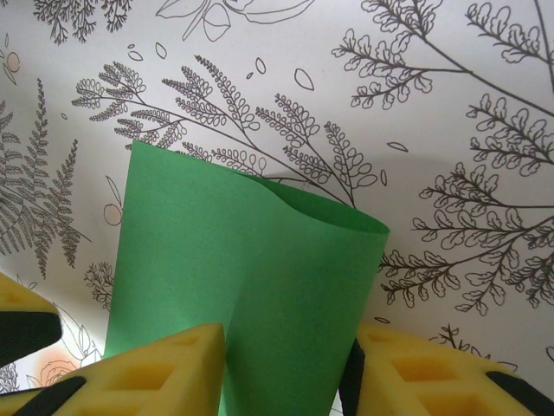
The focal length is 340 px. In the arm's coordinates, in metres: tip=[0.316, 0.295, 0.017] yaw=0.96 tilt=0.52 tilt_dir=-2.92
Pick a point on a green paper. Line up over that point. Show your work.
Green paper: pixel (258, 256)
Spot straight below the gripper: (283, 336)
Offset right in the image ≈ -0.004 m
Offset up in the image ≈ 0.024 m
Image right, in the arm's axes = (cos(yaw), sin(yaw)) = (cos(0.96), sin(0.96)) = (0.574, 0.819)
Image up, in the arm's axes = (-sin(yaw), cos(yaw)) = (-0.819, 0.574)
Move = offset right × image right + offset up × image up = -0.004 × (0.574, 0.819) + 0.024 × (-0.819, 0.574) = (-0.022, 0.011) m
Target = tip + move = (0.316, 0.295) + (-0.022, 0.011) = (0.294, 0.306) m
Distance to move = √((-0.022)² + 0.011²) = 0.025 m
Lined up already (within 0.02 m)? 0.025 ≥ 0.02, so no
